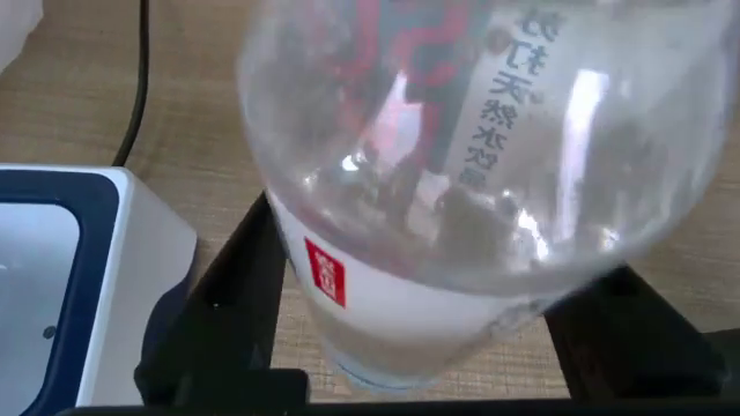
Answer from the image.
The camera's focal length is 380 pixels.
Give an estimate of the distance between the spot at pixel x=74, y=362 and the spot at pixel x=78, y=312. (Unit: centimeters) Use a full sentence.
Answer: Measured point to point, the spot at pixel x=74, y=362 and the spot at pixel x=78, y=312 are 1.7 centimeters apart.
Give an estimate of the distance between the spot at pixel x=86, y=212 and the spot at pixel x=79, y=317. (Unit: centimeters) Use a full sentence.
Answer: Measured point to point, the spot at pixel x=86, y=212 and the spot at pixel x=79, y=317 are 4.4 centimeters apart.
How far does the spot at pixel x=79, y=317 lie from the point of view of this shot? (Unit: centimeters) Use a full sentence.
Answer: From the viewpoint of this photo, the spot at pixel x=79, y=317 is 13.2 centimeters away.
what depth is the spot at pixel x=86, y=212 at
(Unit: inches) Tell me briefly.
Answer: The depth of the spot at pixel x=86, y=212 is 6.0 inches.
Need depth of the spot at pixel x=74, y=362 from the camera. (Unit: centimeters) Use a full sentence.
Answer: The camera sees the spot at pixel x=74, y=362 at a depth of 12.4 centimeters.
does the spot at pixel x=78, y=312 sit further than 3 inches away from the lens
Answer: Yes
